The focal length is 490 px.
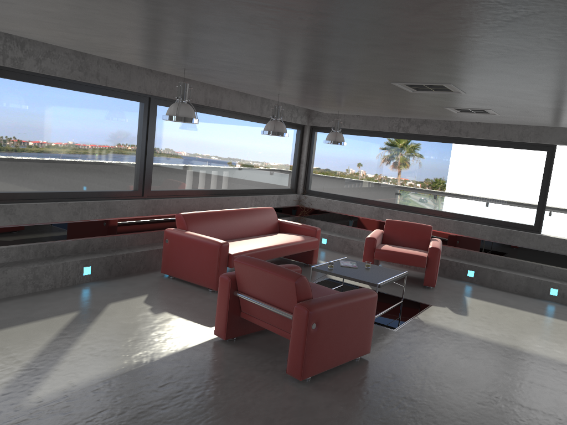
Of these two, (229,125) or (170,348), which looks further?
(229,125)

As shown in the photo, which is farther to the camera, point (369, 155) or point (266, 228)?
point (369, 155)

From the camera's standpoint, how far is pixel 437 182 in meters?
9.20

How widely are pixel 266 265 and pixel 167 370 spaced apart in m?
1.20

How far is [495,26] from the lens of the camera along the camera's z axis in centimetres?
248

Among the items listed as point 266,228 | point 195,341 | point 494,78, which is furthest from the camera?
point 266,228

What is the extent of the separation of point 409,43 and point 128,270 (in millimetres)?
4976

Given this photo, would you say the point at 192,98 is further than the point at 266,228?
No

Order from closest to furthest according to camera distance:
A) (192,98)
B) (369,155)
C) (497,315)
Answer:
(497,315)
(192,98)
(369,155)

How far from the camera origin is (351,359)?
4.55 m

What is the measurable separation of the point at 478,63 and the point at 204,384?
3144mm

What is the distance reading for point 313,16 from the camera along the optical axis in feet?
8.77

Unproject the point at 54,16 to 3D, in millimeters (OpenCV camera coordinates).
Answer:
(-1579, -1350, 3387)

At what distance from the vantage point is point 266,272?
4297 mm

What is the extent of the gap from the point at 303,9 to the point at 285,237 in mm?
5524

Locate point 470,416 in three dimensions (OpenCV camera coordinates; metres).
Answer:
(1.46, 1.60, 3.85)

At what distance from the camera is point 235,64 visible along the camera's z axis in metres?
4.58

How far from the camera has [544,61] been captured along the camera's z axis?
3.11 m

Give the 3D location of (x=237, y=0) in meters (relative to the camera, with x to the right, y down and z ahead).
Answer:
(-0.24, -1.09, 2.52)

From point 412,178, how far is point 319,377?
604cm

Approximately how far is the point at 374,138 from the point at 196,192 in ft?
12.7

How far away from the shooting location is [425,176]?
367 inches

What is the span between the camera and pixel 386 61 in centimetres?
368
